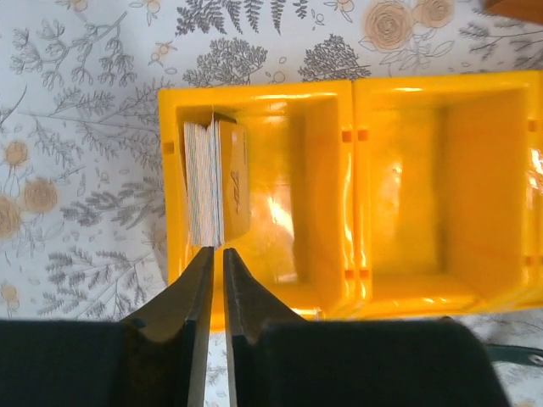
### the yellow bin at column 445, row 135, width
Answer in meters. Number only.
0.119

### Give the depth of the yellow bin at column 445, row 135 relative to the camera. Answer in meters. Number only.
0.304

